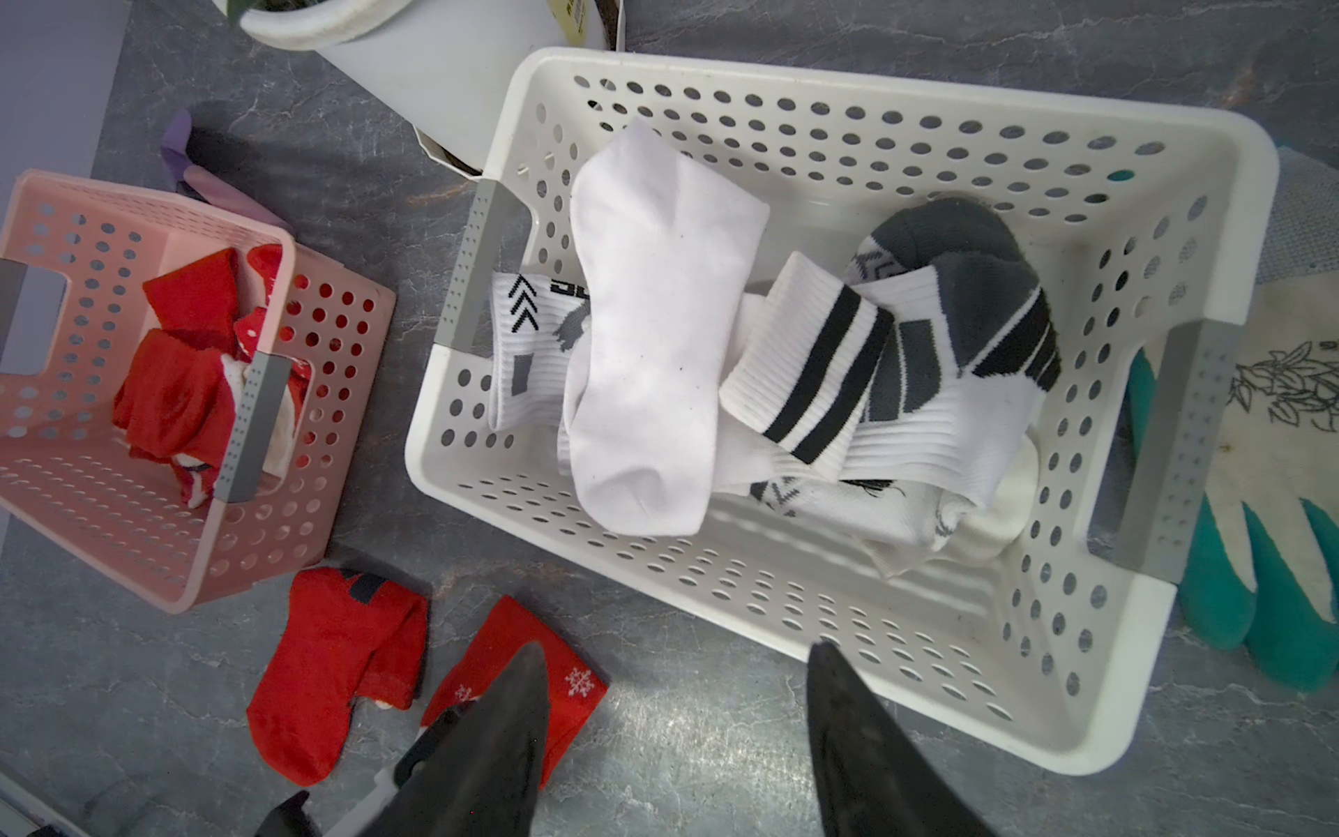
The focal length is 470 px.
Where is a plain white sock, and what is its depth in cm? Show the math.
Position in the image: (652, 326)
Opposite edges: (603, 526), (681, 153)
Apparent size = √((681 - 603)² + (526 - 153)²) = 381 px
True size ≈ 16.1 cm
Depth = focal length · true size / apparent size = 470 · 16.1 / 381 = 19.9 cm
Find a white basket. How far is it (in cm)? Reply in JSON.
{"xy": [870, 93], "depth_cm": 18.4}
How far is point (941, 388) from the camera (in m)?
0.191
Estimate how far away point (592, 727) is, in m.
0.273
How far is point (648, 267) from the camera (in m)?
0.215
